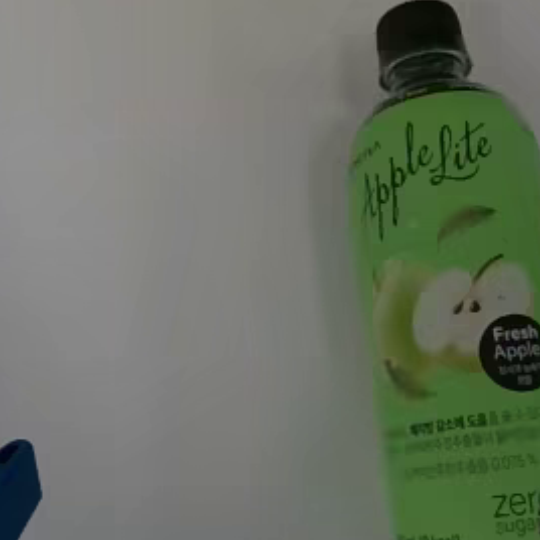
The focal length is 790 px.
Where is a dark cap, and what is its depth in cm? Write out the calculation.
Pixel: (410, 29)
Endpoints: (376, 42), (463, 34)
Span in the image = √((463 − 376)² + (42 − 34)²) = 87 px
Real span ≈ 3.0 cm
Distance from the camera = focal length × real span / span in the image = 790 × 3.0 / 87 = 27.2 cm
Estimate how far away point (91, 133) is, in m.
0.289
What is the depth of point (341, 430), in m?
0.266
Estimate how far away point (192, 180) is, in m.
0.288
